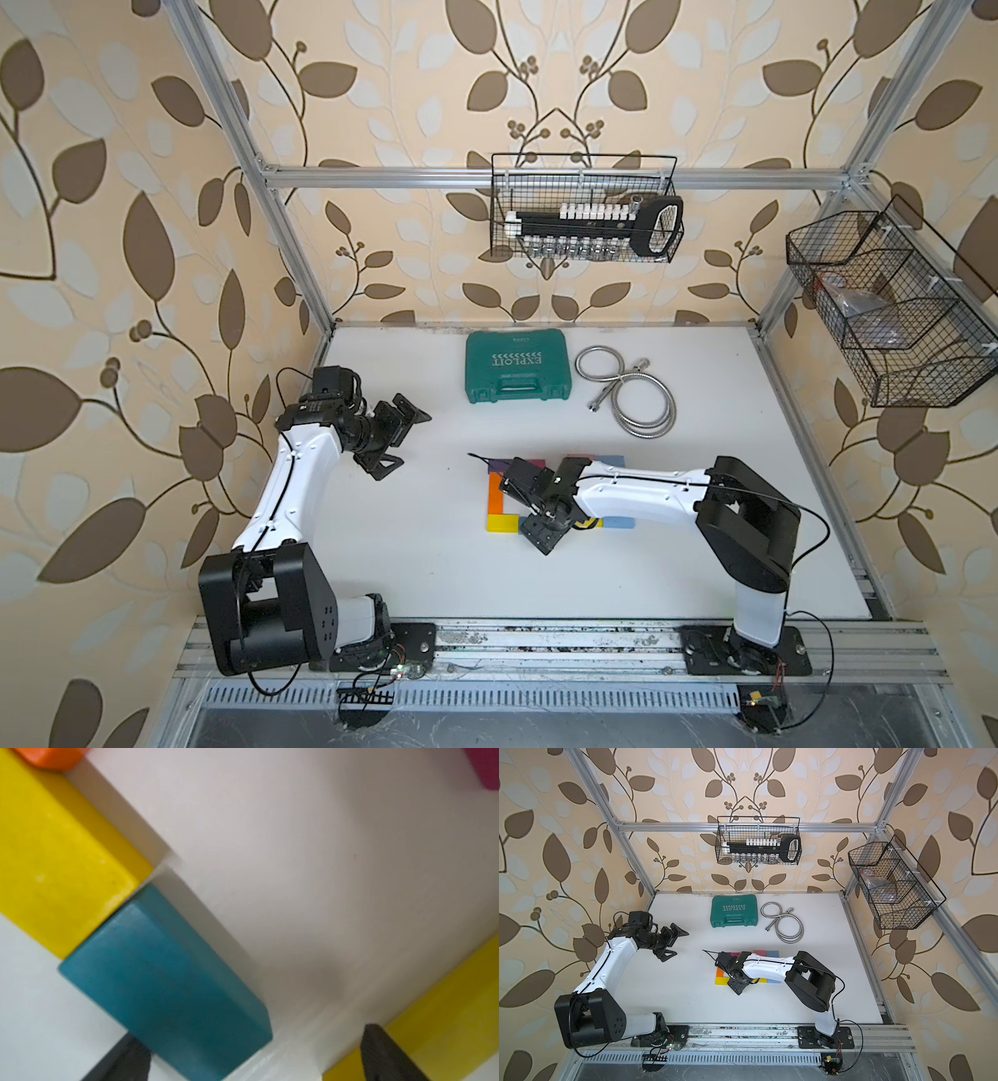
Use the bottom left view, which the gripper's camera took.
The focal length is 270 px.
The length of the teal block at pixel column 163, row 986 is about two inches.
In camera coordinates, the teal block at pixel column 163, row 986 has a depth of three inches.
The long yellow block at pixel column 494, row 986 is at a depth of four inches.
